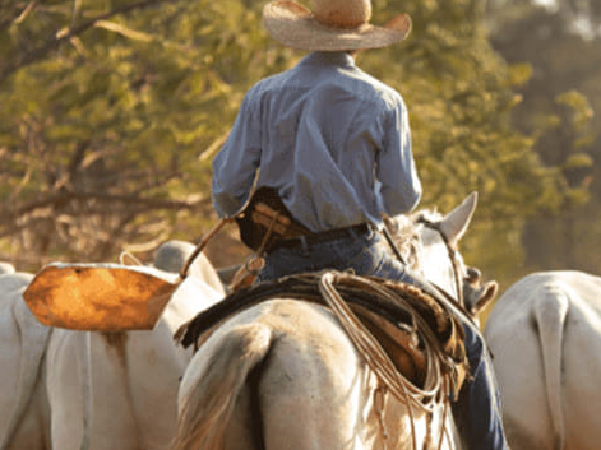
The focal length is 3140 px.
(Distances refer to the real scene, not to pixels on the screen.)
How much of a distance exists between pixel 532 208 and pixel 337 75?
23298 mm

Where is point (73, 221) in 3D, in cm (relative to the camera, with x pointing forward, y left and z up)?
(2956, 213, 4)

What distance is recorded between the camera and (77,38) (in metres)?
25.6

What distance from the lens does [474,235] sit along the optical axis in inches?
1373

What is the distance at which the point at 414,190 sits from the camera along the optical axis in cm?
1216

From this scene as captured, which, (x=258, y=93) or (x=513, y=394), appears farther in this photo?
(x=513, y=394)

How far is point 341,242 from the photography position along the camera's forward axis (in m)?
12.1

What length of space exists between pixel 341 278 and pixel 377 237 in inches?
37.2

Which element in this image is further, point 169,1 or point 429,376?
point 169,1

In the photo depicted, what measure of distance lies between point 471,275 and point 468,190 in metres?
14.3

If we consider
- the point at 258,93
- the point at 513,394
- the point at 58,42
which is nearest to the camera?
the point at 258,93

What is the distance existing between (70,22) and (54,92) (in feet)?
4.70

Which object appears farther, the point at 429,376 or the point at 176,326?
the point at 176,326

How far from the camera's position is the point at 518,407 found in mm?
14960

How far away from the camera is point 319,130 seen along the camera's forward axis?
1196cm

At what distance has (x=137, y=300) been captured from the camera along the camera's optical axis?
1291 centimetres

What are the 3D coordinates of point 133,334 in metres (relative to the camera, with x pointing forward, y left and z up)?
(14.80, 0.79, -0.52)

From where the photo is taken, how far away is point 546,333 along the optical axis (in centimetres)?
1500

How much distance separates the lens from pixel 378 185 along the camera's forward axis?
1218cm

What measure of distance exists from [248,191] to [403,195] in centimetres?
62

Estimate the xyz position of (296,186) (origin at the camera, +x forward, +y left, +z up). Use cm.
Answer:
(1190, 1, 14)

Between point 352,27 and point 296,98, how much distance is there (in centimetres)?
73

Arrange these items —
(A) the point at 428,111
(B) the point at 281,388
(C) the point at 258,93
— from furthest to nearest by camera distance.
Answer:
1. (A) the point at 428,111
2. (C) the point at 258,93
3. (B) the point at 281,388
